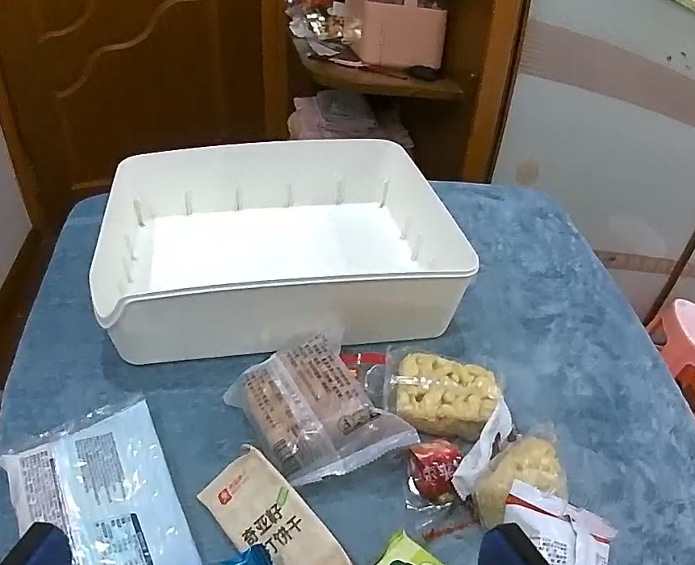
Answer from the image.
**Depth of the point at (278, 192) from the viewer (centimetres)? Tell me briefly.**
Estimated at 58.6 centimetres.

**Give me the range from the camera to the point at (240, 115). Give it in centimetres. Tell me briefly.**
Approximately 140.7 centimetres.

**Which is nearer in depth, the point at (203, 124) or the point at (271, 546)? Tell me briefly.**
The point at (271, 546).

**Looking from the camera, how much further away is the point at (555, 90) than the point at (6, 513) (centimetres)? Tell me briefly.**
by 56.6 centimetres

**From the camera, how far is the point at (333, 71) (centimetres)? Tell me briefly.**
The depth is 93.1 centimetres.

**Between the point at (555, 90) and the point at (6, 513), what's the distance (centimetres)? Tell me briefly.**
I'd say 101.9 centimetres.

